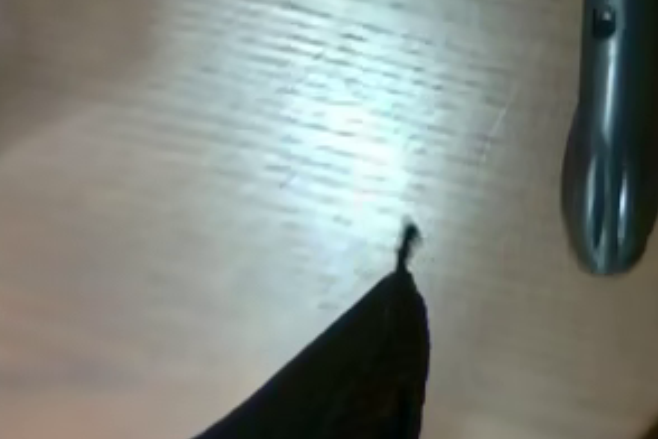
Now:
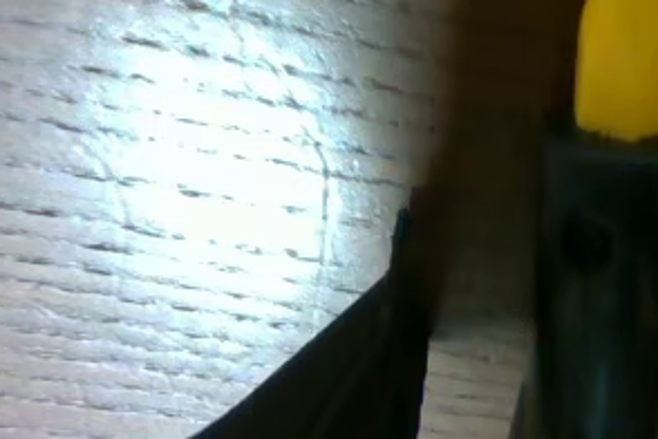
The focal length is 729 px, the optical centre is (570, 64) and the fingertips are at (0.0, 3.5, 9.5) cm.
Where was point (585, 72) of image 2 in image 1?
out of view
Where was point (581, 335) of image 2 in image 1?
[600, 71]
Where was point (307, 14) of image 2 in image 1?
out of view
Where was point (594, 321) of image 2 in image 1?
[606, 63]
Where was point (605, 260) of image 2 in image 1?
[613, 28]
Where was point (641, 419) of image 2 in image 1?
[639, 127]
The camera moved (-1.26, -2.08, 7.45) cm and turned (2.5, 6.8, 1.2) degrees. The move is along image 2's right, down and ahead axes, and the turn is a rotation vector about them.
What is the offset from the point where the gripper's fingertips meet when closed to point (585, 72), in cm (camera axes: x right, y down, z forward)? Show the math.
Match in image 1: out of view, so can't triangulate
Estimated depth ≈ 7.7 cm
Right of the camera = (x - centre x) * depth / focal length = (585 - 570) * 7.7 / 729 = 0.2 cm
Down from the camera = (y - centre y) * depth / focal length = (72 - 64) * 7.7 / 729 = 0.1 cm
Offset = (right, down, depth) - fingertips = (0.2, 0.1, 7.7) - (0.0, 3.5, 9.5) = (0.2, -3.4, -1.8) cm
Between the fingers? no
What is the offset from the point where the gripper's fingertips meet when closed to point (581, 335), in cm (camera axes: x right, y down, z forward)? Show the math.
Match in image 1: (600, 71)
Lens distortion: small
Without the rotation = (600, 71) rotated by (-2.5, -6.8, -1.2) degrees = (514, 103)
Parallax in y = 103 - 335 = -232 px
Pixels from centre = 103 - 64 = 39 px
Depth = (focal length * move down - pixels from centre * move ahead) / parallax = (729 * (-2.08) - 39 * 7.45) / (-232) = (-1516.32 - 290.55) / (-232) = -1806.87 / (-232) = 7.8 cm
Right of the camera = (x - centre x) * depth / focal length = (581 - 570) * 7.8 / 729 = 0.1 cm
Down from the camera = (y - centre y) * depth / focal length = (335 - 64) * 7.8 / 729 = 2.9 cm
Offset = (right, down, depth) - fingertips = (0.1, 2.9, 7.8) - (0.0, 3.5, 9.5) = (0.1, -0.6, -1.7) cm
Between the fingers? maybe
